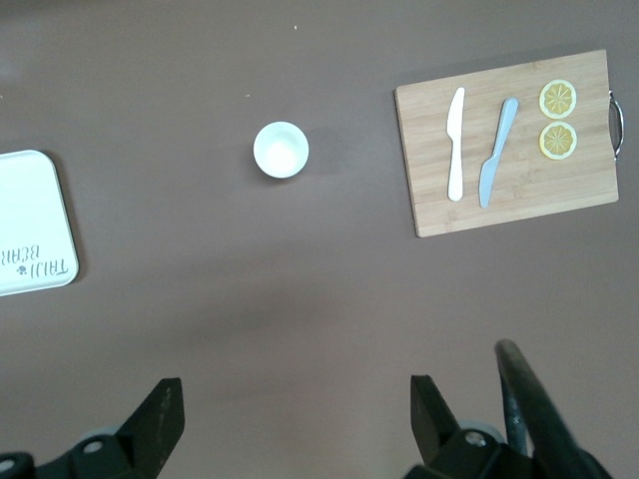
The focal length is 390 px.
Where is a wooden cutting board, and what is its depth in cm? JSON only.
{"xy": [533, 185], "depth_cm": 61.9}
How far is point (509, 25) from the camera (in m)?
0.597
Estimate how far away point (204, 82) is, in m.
0.601
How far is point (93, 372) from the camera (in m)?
0.655
